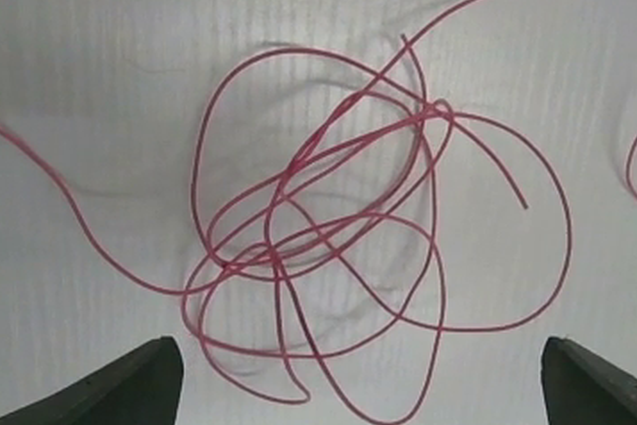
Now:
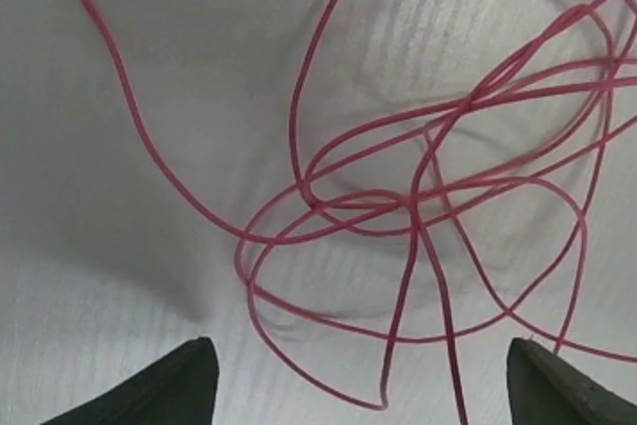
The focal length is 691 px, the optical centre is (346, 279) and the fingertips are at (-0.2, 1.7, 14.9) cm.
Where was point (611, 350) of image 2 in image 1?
[475, 327]
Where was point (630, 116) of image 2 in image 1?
[436, 155]
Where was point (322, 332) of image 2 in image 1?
[265, 363]
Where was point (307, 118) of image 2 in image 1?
[207, 207]
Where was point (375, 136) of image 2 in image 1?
[258, 209]
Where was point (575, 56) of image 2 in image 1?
[385, 122]
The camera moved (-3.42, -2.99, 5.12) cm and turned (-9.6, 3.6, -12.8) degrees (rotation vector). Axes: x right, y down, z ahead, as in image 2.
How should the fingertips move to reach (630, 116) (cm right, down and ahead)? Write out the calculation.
Match in image 1: (436, 155)
Lens distortion: small
Without the rotation = (436, 155) rotated by (9.6, -3.6, 12.8) degrees = (435, 52)
Disparity in x = 435 - 630 = -195 px
Pixels from centre = 435 - 346 = 89 px
Depth = (focal length * move right - pixels from centre * move ahead) / disparity = (691 * (-3.42) - 89 * 5.12) / (-195) = (-2363.22 - 455.68) / (-195) = -2818.9 / (-195) = 14.5 cm
Right of the camera: about 6.1 cm
Down from the camera: about -3.5 cm
Offset = (right, down, depth) - fingertips = (6.1, -3.5, 14.5) - (-0.2, 1.7, 14.9) = (6.3, -5.2, -0.4) cm
Between the fingers? no
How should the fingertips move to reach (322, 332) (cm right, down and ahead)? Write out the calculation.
Match in image 1: (265, 363)
Lens distortion: small
Without the rotation = (265, 363) rotated by (9.6, -3.6, 12.8) degrees = (217, 223)
Disparity in y = 223 - 332 = -109 px
Pixels from centre = 223 - 279 = -56 px
Depth = (focal length * move down - pixels from centre * move ahead) / disparity = (691 * (-2.99) - (-56) * 5.12) / (-109) = (-2066.09 - (-286.72)) / (-109) = -1779.37 / (-109) = 16.3 cm
Right of the camera = (x - centre x) * depth / focal length = (322 - 346) * 16.3 / 691 = -0.6 cm
Down from the camera = (y - centre y) * depth / focal length = (332 - 279) * 16.3 / 691 = 1.3 cm
Offset = (right, down, depth) - fingertips = (-0.6, 1.3, 16.3) - (-0.2, 1.7, 14.9) = (-0.4, -0.4, 1.4) cm
Between the fingers? maybe
